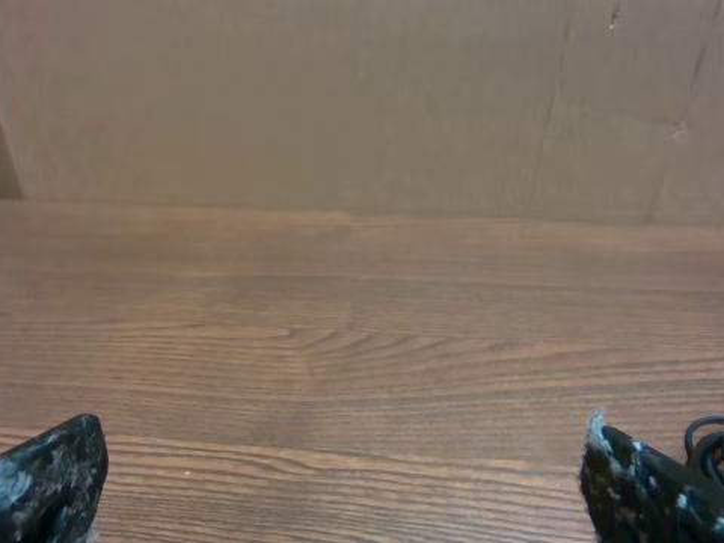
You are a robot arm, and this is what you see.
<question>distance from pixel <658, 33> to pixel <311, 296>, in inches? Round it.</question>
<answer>About 18 in apart.</answer>
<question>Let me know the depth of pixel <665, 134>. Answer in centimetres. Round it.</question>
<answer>Pixel <665, 134> sits about 56 cm away.</answer>
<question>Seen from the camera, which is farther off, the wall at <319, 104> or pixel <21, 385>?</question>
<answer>The wall at <319, 104> lies farther out.</answer>
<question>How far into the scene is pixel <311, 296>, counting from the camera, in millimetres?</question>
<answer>The camera is 454 mm from pixel <311, 296>.</answer>
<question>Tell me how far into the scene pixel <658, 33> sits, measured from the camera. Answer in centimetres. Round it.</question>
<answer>51 cm from the camera.</answer>
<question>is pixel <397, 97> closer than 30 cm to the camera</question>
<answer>no</answer>
